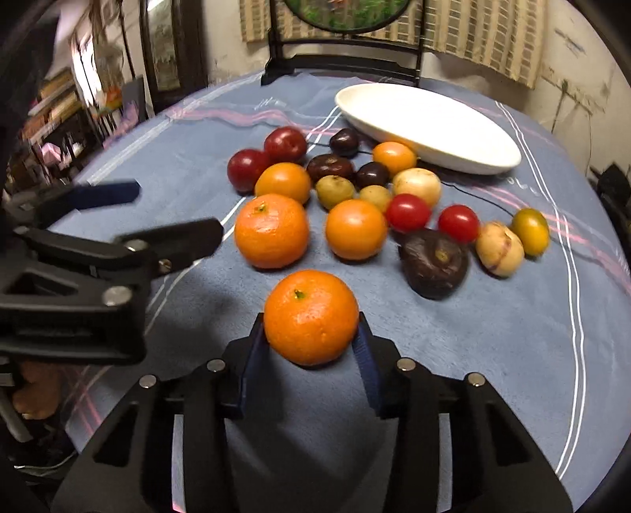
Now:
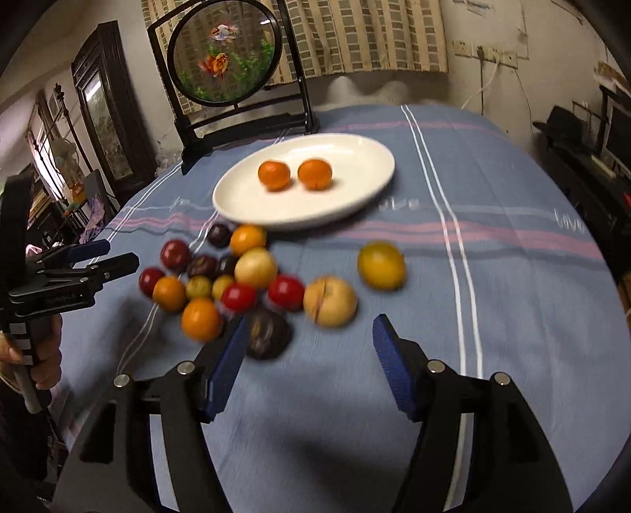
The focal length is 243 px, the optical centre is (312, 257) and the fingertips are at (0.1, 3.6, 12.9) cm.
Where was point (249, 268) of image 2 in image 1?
[423, 185]
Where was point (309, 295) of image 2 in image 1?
[494, 236]
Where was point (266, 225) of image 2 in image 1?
[415, 149]
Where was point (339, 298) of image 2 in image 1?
[519, 249]
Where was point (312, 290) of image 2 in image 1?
[494, 231]
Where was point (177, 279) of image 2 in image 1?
[302, 171]
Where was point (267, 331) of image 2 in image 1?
[458, 260]
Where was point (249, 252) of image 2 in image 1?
[414, 169]
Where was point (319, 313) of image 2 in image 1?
[504, 257]
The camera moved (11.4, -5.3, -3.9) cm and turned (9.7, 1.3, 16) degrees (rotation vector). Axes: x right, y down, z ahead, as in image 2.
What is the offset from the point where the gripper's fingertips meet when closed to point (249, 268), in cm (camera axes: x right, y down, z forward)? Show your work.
Same point in image 1: (423, 185)
Lens distortion: large, but it mostly cancels out here
With the camera's turn undone = (423, 185) rotated by (-9.7, -1.3, -16) degrees = (395, 203)
Parallax in x = 395 - 249 = 146 px
Pixels from centre = 395 - 312 = 83 px
Depth = (focal length · move right - pixels from centre · move ahead) / parallax = (243 · 11.4 - 83 · (-3.9)) / 146 = (2770.2 - (-323.7)) / 146 = 3093.9 / 146 = 21.2 cm
Right of the camera = (x - centre x) · depth / focal length = (249 - 312) · 21.2 / 243 = -5.5 cm
Down from the camera = (y - centre y) · depth / focal length = (268 - 257) · 21.2 / 243 = 1.0 cm
Offset = (right, down, depth) - fingertips = (-5.5, 1.0, 21.2) - (0.1, 3.6, 12.9) = (-5.6, -2.6, 8.3) cm
Between the fingers? no
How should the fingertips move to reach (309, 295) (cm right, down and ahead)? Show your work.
Same point in image 1: (494, 236)
Lens distortion: too large to triangulate
Depth by eye ≈ 17.6 cm
Right of the camera = (x - centre x) · depth / focal length = (309 - 312) · 17.6 / 243 = -0.2 cm
Down from the camera = (y - centre y) · depth / focal length = (295 - 257) · 17.6 / 243 = 2.8 cm
Offset = (right, down, depth) - fingertips = (-0.2, 2.8, 17.6) - (0.1, 3.6, 12.9) = (-0.3, -0.8, 4.7) cm
Between the fingers? no
